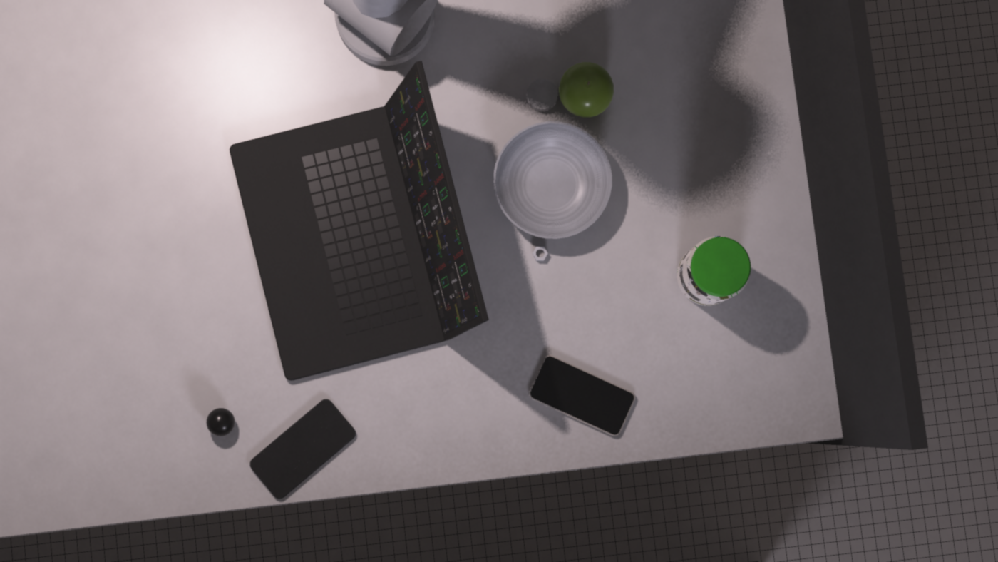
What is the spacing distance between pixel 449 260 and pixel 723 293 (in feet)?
1.218

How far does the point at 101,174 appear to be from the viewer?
2.125 metres

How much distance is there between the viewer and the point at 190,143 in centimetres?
213.1

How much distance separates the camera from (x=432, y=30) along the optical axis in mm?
2141

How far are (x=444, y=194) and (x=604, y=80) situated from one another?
1.028 feet

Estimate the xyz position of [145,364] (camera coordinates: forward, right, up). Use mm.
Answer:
(2100, -503, -119)

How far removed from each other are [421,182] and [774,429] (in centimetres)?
61.2

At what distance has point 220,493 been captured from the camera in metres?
2.084

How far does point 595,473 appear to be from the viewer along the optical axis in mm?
3023

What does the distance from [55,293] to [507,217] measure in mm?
654

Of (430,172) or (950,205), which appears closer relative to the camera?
(430,172)

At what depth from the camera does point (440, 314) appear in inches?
82.00

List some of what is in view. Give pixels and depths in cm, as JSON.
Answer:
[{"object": "phone", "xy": [302, 448], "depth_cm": 208.4}, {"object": "laptop", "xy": [359, 234], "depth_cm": 210.9}]

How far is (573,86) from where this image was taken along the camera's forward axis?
6.819ft

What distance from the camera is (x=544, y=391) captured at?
2.097 metres

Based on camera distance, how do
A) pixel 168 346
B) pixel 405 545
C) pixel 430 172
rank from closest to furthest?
pixel 430 172, pixel 168 346, pixel 405 545

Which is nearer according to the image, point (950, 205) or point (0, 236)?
point (0, 236)

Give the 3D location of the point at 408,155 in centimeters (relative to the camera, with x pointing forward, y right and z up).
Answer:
(206.3, -12.7, 17.5)
